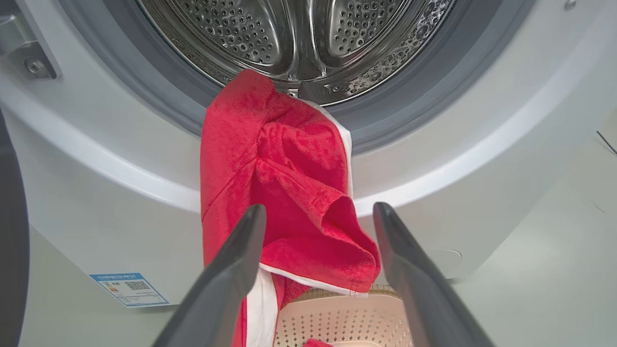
Need to know the nearer one: the spot at pixel (504,257) or the spot at pixel (461,102).
the spot at pixel (461,102)
In this picture, how far from the camera is the spot at pixel (445,122)?
around 24.5 centimeters
Measure the straight-line distance from the spot at pixel (461,102) to the spot at pixel (342,239).
around 15.6 centimeters
Say the depth of the spot at pixel (191,168).
around 25.8 centimeters
How far is the spot at pixel (472,113) from where the picture was taken?
around 24.0 centimeters
Is the spot at pixel (342,239) more than 34 centimeters from where the picture was taken? Write 1 for yes and 0 for no.
0
